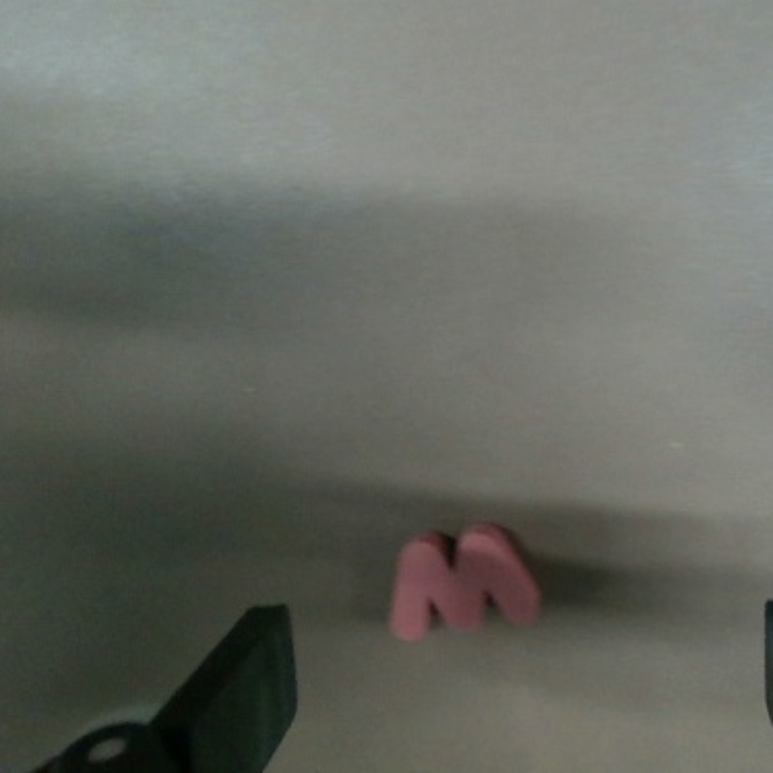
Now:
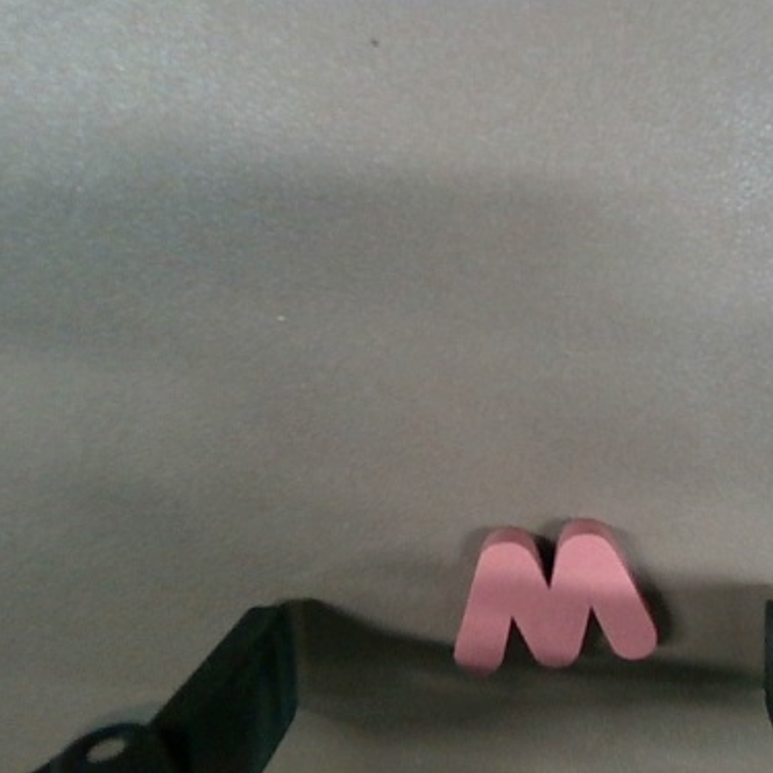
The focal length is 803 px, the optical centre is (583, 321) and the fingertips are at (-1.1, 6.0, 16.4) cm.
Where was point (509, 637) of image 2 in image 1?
[428, 612]
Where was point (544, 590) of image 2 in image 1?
[450, 577]
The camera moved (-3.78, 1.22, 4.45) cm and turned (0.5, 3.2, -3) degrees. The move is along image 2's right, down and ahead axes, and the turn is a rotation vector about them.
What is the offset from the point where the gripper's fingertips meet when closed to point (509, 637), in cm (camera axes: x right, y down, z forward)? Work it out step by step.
Same point in image 1: (428, 612)
Lens distortion: small
With the camera's turn undone = (428, 612) rotated by (-0.5, -3.2, 3) degrees = (365, 614)
Shift in x = 365 - 509 = -144 px
Pixels from centre = 365 - 583 = -218 px
Depth = (focal length · move right - pixels from centre · move ahead) / shift = (803 · (-3.78) - (-218) · 4.45) / (-144) = (-3035.34 - (-970.1)) / (-144) = -2065.24 / (-144) = 14.3 cm
Right of the camera = (x - centre x) · depth / focal length = (509 - 583) · 14.3 / 803 = -1.3 cm
Down from the camera = (y - centre y) · depth / focal length = (637 - 321) · 14.3 / 803 = 5.6 cm
From the fingertips = (right, down, depth) - fingertips = (-1.3, 5.6, 14.3) - (-1.1, 6.0, 16.4) = (-0.2, -0.4, -2.1) cm
Between the fingers? yes
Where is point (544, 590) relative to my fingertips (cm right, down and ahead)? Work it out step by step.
Same point in image 1: (450, 577)
Lens distortion: small
With the camera's turn undone = (450, 577) rotated by (-0.5, -3.2, 3) degrees = (389, 579)
Shift in x = 389 - 544 = -155 px
Pixels from centre = 389 - 583 = -194 px
Depth = (focal length · move right - pixels from centre · move ahead) / shift = (803 · (-3.78) - (-194) · 4.45) / (-155) = (-3035.34 - (-863.3)) / (-155) = -2172.04 / (-155) = 14.0 cm
Right of the camera = (x - centre x) · depth / focal length = (544 - 583) · 14.0 / 803 = -0.7 cm
Down from the camera = (y - centre y) · depth / focal length = (590 - 321) · 14.0 / 803 = 4.7 cm
From the fingertips = (right, down, depth) - fingertips = (-0.7, 4.7, 14.0) - (-1.1, 6.0, 16.4) = (0.4, -1.3, -2.4) cm
Between the fingers? maybe
